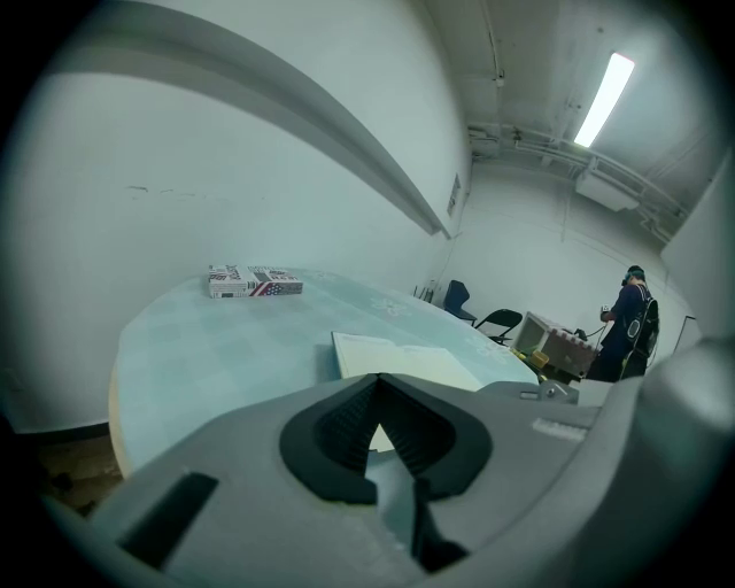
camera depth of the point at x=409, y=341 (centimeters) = 42
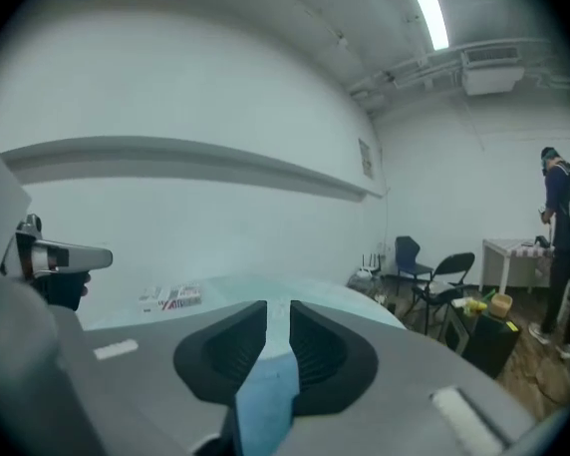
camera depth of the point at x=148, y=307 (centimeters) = 40
